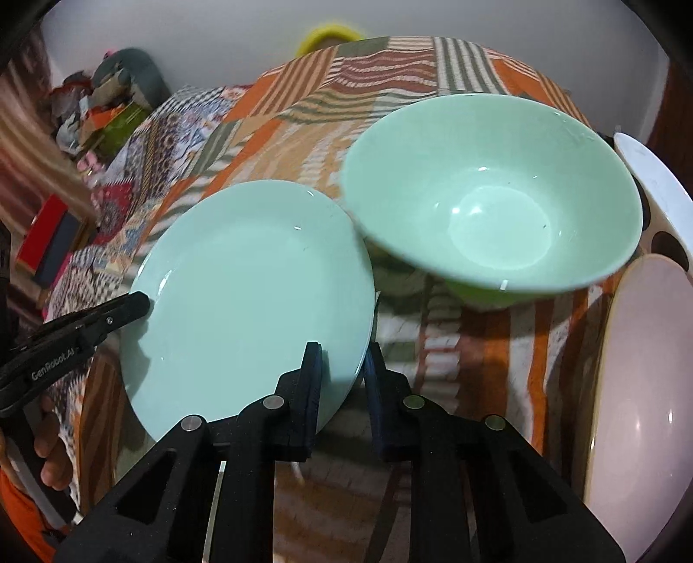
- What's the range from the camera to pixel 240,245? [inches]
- It's about 6.5 in away.
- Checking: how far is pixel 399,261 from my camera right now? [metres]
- The depth is 0.138 m.
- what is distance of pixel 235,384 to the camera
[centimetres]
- About 13.0 cm from the camera.
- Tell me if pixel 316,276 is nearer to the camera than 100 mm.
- Nope
